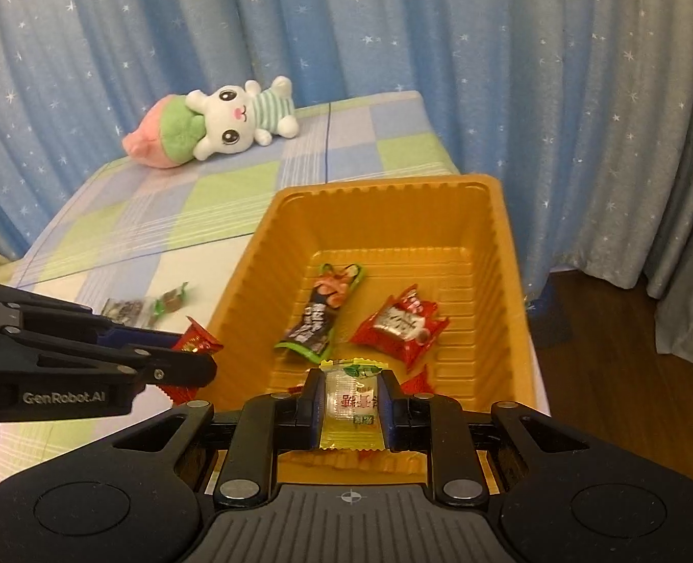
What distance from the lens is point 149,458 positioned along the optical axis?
0.198ft

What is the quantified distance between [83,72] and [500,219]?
987 mm

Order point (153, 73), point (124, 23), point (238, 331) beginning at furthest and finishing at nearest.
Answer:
point (153, 73) → point (124, 23) → point (238, 331)

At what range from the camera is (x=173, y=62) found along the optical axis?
2.456 ft

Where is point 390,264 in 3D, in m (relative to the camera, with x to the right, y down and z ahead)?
(0.042, -0.016, 0.361)

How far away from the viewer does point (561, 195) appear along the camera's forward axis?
93.1 centimetres

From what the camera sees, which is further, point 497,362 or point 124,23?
point 124,23

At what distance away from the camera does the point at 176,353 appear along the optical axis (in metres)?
0.17

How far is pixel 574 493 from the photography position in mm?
49

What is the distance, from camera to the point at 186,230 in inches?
19.01

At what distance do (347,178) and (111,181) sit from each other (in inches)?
22.72

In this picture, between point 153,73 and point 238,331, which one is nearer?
point 238,331

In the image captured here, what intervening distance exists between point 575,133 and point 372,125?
634 millimetres

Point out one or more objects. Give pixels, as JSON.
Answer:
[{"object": "yellow-green candy packet", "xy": [352, 405]}]

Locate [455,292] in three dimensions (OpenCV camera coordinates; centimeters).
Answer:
(9.4, 0.9, 32.1)

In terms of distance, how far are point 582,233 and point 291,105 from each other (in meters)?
1.02

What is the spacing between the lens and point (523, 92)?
0.73 meters

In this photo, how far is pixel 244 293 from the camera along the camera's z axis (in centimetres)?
29.3
